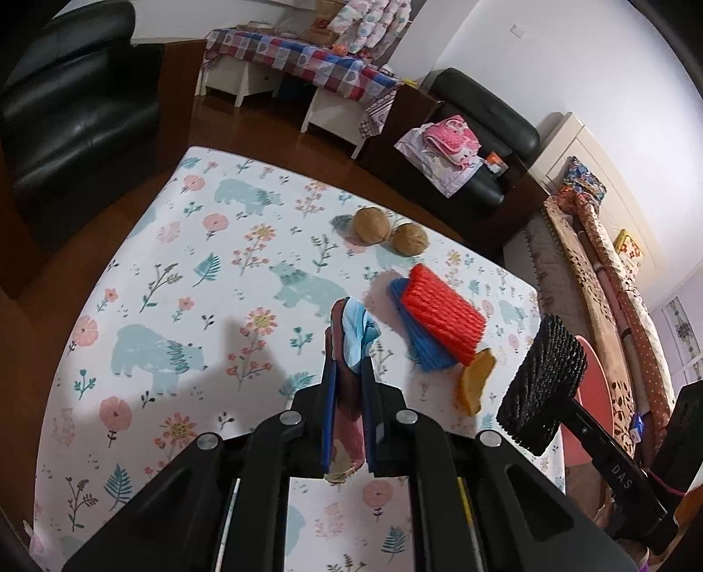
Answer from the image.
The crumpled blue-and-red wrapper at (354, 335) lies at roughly 11.7 cm from the camera.
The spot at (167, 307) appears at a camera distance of 15.6 cm.
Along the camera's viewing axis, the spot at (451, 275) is 30.6 cm out.
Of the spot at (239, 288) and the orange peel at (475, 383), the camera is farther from the orange peel at (475, 383).
